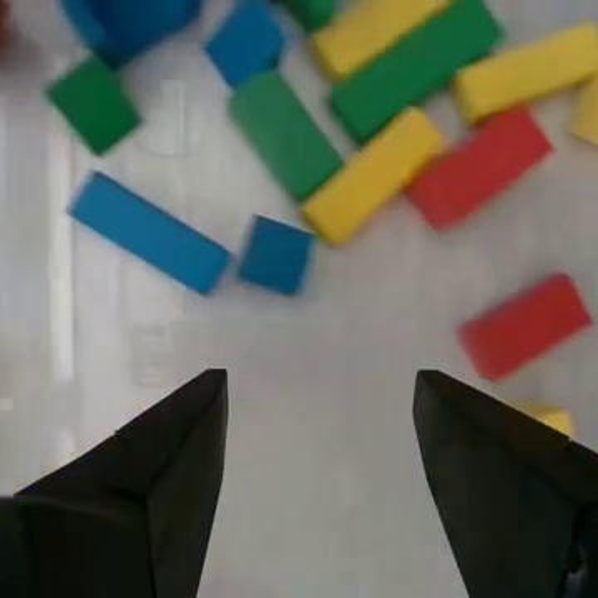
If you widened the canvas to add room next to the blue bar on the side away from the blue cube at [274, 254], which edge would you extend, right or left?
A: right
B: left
B
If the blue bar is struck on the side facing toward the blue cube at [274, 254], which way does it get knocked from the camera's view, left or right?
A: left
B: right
A
